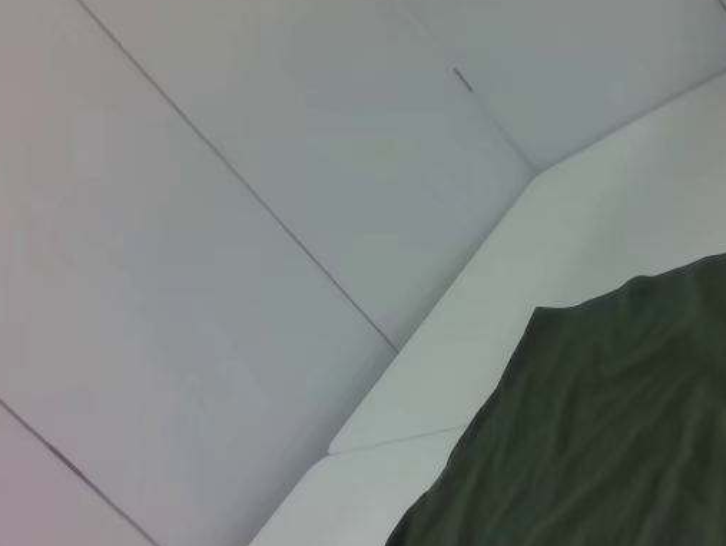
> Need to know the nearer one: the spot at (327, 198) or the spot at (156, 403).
spot at (156, 403)
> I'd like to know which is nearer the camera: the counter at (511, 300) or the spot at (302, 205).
counter at (511, 300)
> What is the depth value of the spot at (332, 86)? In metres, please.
1.238
